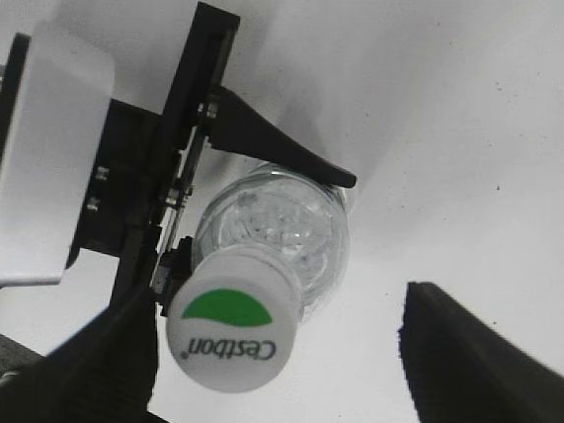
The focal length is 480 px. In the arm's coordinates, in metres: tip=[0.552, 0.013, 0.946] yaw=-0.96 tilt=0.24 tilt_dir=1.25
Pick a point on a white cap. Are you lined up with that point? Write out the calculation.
White cap: pixel (234, 315)
Spot straight below the gripper: (281, 320)
Gap right in the picture ≈ -0.010 m
Gap up in the picture ≈ 0.005 m
Picture right, in the arm's axes = (cos(yaw), sin(yaw)) = (cos(-0.96), sin(-0.96)) = (0.574, -0.819)
Picture up, in the arm's axes = (-sin(yaw), cos(yaw)) = (0.819, 0.574)
Move = gap right × picture right + gap up × picture up = -0.010 × (0.574, -0.819) + 0.005 × (0.819, 0.574) = (-0.002, 0.011) m
New position = tip + move = (0.552, 0.013) + (-0.002, 0.011) = (0.550, 0.024) m
Distance to move = √((-0.002)² + 0.011²) = 0.011 m
Lined up (within 0.02 m)? 0.011 < 0.02, so yes
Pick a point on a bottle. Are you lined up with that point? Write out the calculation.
Bottle: pixel (288, 247)
Spot straight below the gripper: (281, 320)
Gap right in the picture ≈ -0.005 m
Gap up in the picture ≈ 0.003 m
Picture right, in the arm's axes = (cos(yaw), sin(yaw)) = (cos(-0.96), sin(-0.96)) = (0.574, -0.819)
Picture up, in the arm's axes = (-sin(yaw), cos(yaw)) = (0.819, 0.574)
Move = gap right × picture right + gap up × picture up = -0.005 × (0.574, -0.819) + 0.003 × (0.819, 0.574) = (0.000, 0.006) m
New position = tip + move = (0.552, 0.013) + (0.000, 0.006) = (0.552, 0.019) m
Distance to move = √(0.000² + 0.006²) = 0.006 m
Lined up (within 0.02 m)? 0.006 < 0.02, so yes
